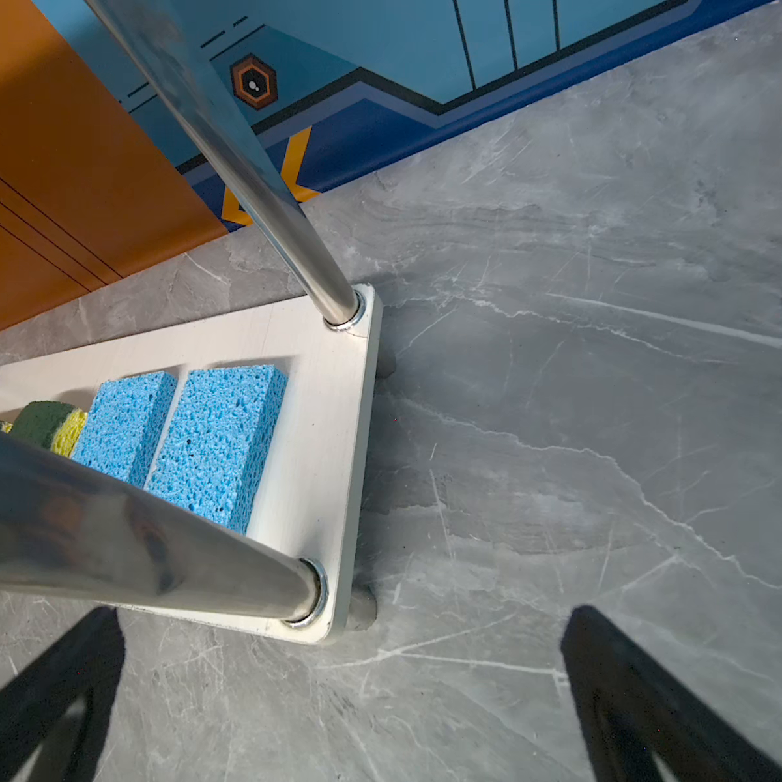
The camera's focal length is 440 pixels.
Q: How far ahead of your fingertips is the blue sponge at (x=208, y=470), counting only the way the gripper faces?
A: 14.8 centimetres
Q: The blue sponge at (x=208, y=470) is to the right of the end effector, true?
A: no
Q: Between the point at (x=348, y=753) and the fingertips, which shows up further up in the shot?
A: the fingertips
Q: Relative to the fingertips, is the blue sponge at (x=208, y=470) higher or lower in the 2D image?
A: higher
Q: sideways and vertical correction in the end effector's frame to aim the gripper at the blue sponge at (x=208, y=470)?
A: left: 8.0 centimetres / down: 7.4 centimetres
